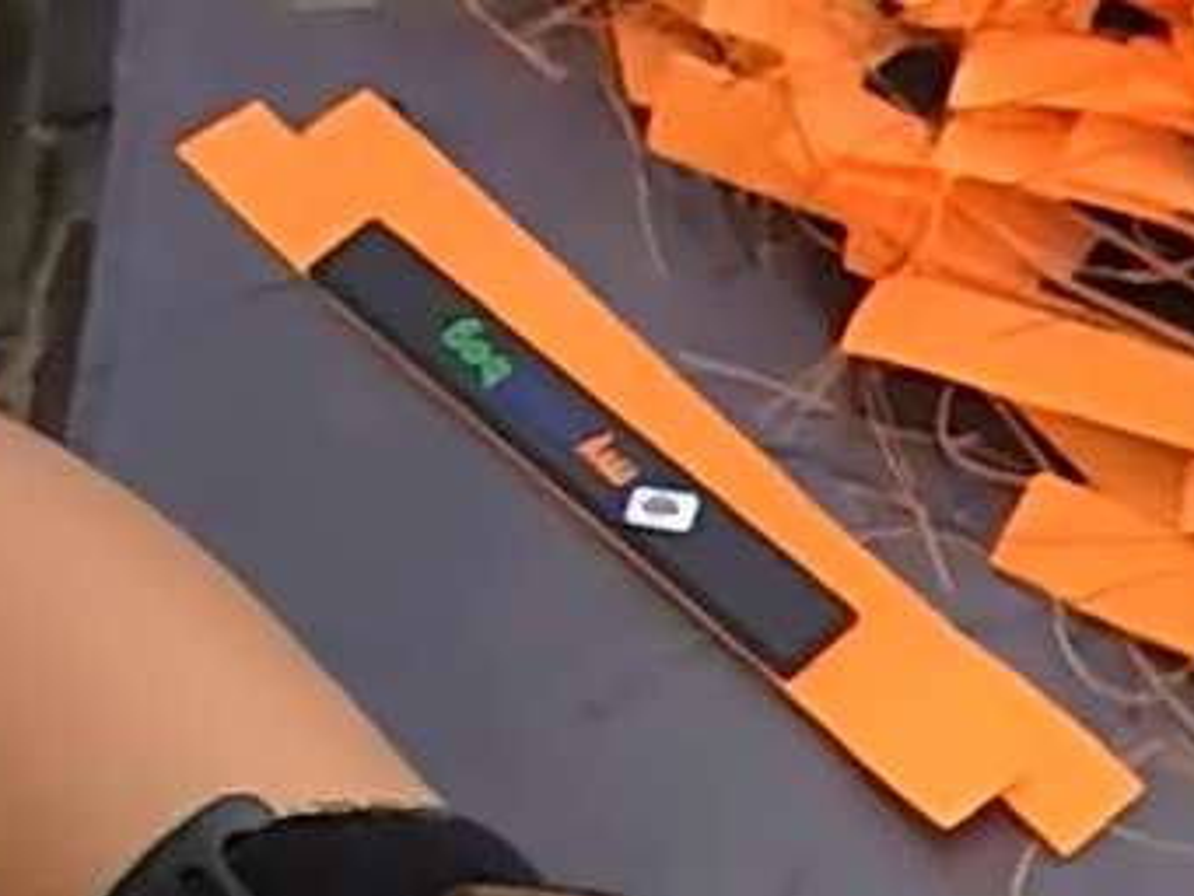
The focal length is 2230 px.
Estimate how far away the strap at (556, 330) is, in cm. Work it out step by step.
Edge pixels: (251, 103), (1079, 853)
Actual span ≈ 20.9 cm
Apparent span = sqrt((1079 - 251)^2 + (853 - 103)^2) = 1117 px
Depth = focal length * actual span / apparent span = 2230 * 20.9 / 1117 = 41.7 cm
